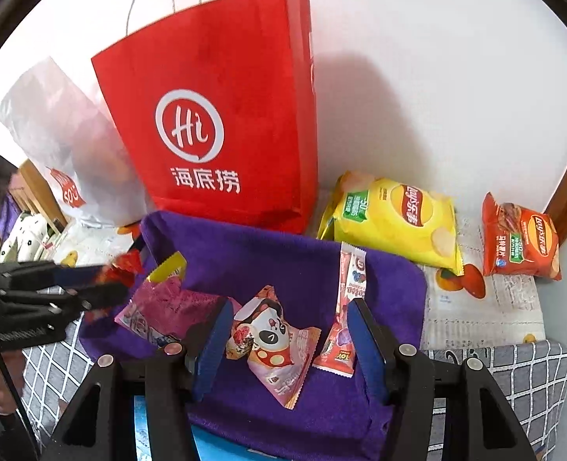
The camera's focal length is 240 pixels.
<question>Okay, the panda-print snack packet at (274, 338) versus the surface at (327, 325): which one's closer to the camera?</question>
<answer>the panda-print snack packet at (274, 338)</answer>
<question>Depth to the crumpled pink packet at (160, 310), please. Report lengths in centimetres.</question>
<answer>roughly 18.5 centimetres</answer>
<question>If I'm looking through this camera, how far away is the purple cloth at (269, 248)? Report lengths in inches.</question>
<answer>roughly 10.6 inches</answer>
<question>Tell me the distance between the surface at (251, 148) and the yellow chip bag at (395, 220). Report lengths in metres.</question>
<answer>roughly 0.176 metres</answer>
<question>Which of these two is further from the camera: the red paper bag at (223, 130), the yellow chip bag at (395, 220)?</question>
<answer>the yellow chip bag</answer>
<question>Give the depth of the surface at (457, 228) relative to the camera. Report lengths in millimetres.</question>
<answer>roughly 298 millimetres</answer>
